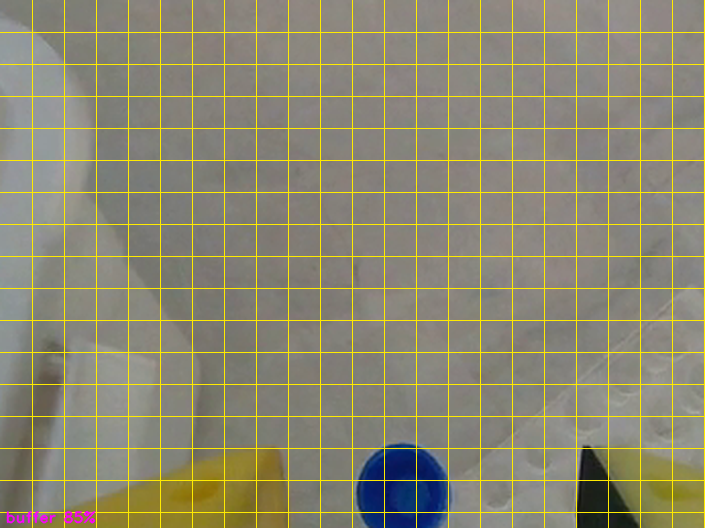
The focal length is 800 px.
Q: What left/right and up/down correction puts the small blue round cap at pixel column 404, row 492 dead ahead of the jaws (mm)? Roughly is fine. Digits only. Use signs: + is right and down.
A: [-4, 31]
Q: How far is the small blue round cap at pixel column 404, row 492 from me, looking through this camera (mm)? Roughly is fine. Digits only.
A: 132
